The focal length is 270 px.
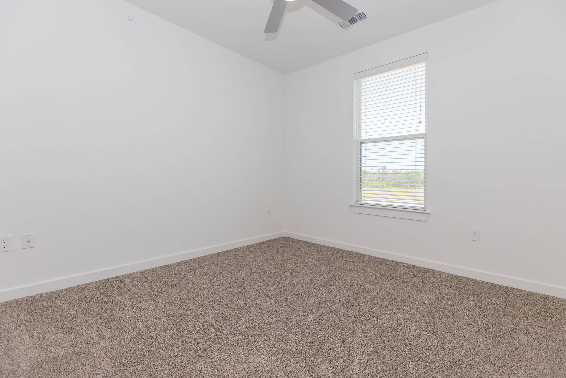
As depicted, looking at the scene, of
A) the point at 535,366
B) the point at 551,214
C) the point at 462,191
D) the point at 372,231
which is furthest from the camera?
the point at 372,231

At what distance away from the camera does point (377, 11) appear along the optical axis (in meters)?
2.52

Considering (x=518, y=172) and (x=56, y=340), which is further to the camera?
(x=518, y=172)

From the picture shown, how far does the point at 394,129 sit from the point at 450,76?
2.32 feet

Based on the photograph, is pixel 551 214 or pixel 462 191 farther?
pixel 462 191

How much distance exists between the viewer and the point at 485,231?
2449mm

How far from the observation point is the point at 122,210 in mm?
2496

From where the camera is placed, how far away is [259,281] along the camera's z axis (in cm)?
239

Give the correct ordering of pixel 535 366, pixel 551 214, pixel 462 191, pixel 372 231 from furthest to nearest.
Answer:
pixel 372 231, pixel 462 191, pixel 551 214, pixel 535 366

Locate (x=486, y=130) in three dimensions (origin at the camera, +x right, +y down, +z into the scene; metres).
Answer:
(1.84, -0.53, 2.42)

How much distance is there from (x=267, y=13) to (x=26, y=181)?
8.15ft

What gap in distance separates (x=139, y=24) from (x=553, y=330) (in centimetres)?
398

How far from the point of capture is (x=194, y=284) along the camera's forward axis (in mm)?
2307

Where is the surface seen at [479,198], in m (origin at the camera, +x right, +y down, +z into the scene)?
(1.82, 0.09, 2.47)

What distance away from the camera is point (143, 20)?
8.47 ft

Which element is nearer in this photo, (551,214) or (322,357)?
(322,357)

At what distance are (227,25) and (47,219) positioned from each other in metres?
2.43

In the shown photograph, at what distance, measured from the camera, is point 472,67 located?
2.48 metres

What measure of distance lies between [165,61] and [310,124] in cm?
194

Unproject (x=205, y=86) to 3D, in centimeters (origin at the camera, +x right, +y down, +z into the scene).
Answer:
(-91, -119, 312)

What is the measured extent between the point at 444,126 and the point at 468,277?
4.78 feet

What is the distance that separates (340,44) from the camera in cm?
314

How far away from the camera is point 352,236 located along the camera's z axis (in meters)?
3.39
